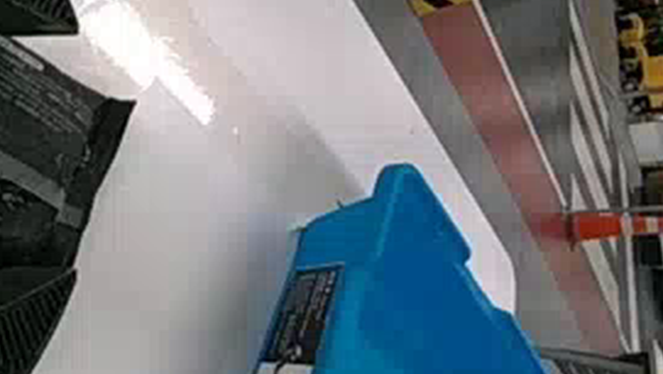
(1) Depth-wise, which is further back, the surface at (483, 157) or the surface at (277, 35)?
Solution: The surface at (483, 157).
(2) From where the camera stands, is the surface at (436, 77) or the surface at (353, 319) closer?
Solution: The surface at (353, 319).
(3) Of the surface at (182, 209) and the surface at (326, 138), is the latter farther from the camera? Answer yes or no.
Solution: Yes.
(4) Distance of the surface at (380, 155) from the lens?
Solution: 17.9 inches.
